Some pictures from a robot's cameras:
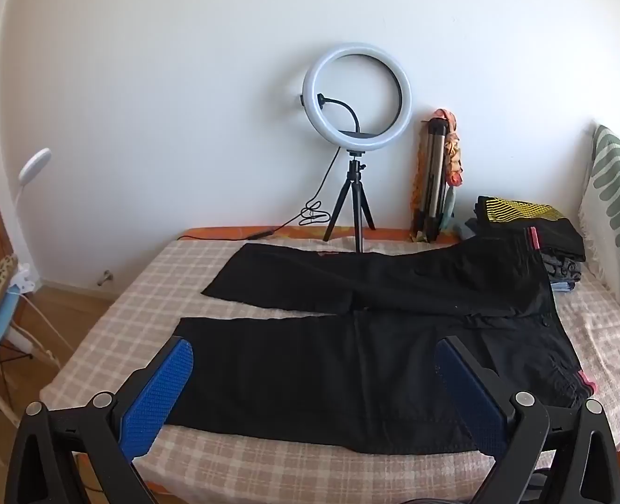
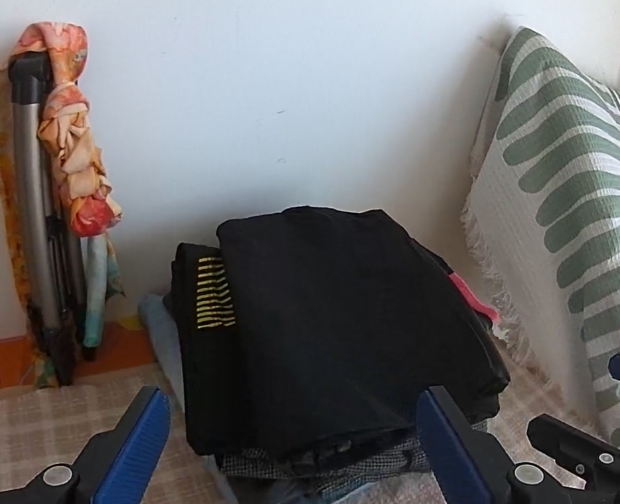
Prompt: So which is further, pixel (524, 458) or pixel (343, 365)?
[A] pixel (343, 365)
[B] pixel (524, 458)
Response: B

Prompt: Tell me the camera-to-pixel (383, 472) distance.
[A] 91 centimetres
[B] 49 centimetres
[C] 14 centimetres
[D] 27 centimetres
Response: D

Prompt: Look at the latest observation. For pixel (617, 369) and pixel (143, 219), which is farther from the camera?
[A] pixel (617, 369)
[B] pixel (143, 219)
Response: B

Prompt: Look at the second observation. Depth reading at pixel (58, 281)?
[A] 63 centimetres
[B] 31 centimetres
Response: B

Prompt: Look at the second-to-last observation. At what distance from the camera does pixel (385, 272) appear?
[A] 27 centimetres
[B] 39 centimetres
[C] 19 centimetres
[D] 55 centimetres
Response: D

